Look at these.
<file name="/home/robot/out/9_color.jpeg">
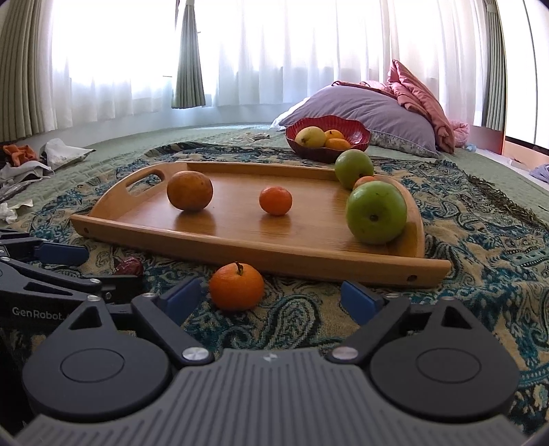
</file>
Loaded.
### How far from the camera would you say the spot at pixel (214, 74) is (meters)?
~1.652 m

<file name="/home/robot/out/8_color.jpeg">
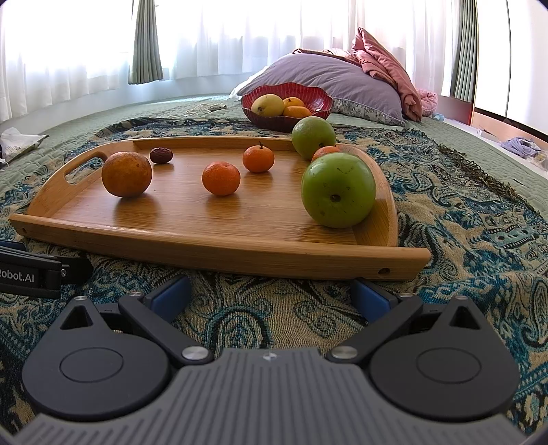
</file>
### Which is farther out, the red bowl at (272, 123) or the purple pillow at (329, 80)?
The purple pillow

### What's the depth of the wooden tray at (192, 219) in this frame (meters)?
~0.202 m

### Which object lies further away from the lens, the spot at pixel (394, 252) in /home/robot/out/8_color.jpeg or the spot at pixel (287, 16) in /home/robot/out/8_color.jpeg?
The spot at pixel (287, 16) in /home/robot/out/8_color.jpeg

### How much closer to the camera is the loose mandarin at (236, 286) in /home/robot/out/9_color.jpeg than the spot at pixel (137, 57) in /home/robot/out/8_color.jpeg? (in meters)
1.129 m

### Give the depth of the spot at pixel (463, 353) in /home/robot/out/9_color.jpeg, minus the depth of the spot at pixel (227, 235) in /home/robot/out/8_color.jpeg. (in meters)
-0.140 m

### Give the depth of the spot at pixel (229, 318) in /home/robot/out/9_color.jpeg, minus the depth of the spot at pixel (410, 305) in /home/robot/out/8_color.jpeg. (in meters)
0.075 m

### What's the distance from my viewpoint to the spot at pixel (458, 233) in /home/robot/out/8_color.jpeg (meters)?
~0.194 m

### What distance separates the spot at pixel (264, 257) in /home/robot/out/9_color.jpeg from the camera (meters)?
~0.184 m

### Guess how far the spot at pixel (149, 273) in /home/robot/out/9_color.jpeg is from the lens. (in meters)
~0.188 m

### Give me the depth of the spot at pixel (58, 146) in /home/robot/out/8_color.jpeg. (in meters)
~0.522 m

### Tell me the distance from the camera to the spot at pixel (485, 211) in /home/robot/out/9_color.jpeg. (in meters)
~0.300 m

